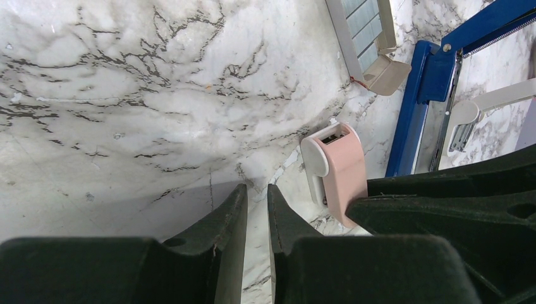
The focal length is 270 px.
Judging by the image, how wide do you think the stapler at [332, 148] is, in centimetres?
~3.8 centimetres
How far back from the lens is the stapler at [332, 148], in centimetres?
~15.2 centimetres
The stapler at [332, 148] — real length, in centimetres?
~6.6 centimetres
